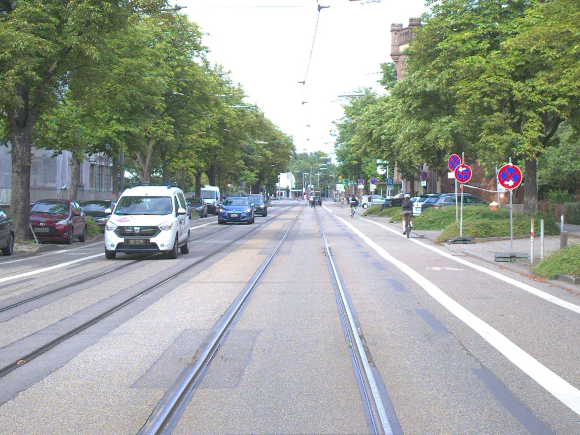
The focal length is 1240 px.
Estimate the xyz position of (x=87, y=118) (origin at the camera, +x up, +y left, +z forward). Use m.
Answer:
(3.71, 7.64, 47.04)

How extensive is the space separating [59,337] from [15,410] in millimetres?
4534

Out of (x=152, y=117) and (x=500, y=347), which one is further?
(x=152, y=117)

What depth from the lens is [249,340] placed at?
13.1 m

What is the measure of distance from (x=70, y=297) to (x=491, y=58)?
2651 cm

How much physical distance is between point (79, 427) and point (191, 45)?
5875 centimetres

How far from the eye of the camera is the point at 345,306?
16.9m

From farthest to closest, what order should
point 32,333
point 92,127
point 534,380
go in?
point 92,127, point 32,333, point 534,380

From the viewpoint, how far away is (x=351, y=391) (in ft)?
31.6

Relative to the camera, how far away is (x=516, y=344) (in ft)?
42.6

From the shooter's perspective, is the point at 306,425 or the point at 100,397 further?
the point at 100,397

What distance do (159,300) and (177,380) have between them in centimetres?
760

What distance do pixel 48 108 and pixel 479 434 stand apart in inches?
1231

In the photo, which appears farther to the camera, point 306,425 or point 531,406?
point 531,406

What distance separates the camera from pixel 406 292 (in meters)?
19.8

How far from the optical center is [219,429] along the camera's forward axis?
798 centimetres

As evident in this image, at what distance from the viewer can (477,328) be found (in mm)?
14515

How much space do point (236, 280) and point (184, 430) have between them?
13927 millimetres

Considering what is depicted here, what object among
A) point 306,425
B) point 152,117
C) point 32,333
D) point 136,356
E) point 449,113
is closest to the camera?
point 306,425

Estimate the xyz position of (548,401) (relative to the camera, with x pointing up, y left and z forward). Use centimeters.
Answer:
(-139, -196, 942)

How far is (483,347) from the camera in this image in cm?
1268

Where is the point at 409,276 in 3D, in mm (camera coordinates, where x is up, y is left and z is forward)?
(-1122, -2275, 23716)

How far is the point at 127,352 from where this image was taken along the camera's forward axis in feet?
39.0
